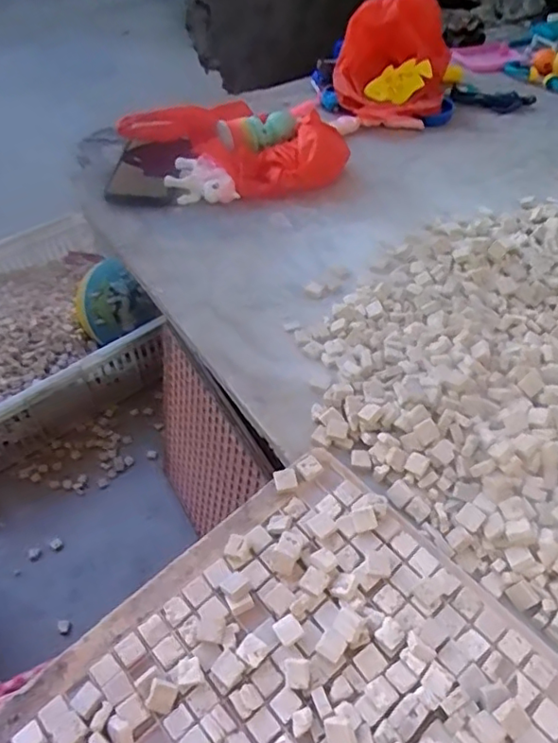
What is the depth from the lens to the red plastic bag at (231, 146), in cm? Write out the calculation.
Edges: (115, 169), (349, 149)
Real span parallel to the image plane ~ 29.0 cm
Span in the image = sqrt((349 - 115)**2 + (169 - 149)**2) = 235 px
Focal length ~ 580 px
Depth = focal length * real span / span in the image = 580 * 29.0 / 235 = 71.6 cm
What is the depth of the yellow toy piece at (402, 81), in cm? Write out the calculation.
Edges: (375, 102), (427, 59)
Real span parallel to the image plane ~ 9.6 cm
Span in the image = sqrt((427 - 375)**2 + (102 - 59)**2) = 67 px
Depth = focal length * real span / span in the image = 580 * 9.6 / 67 = 83.1 cm
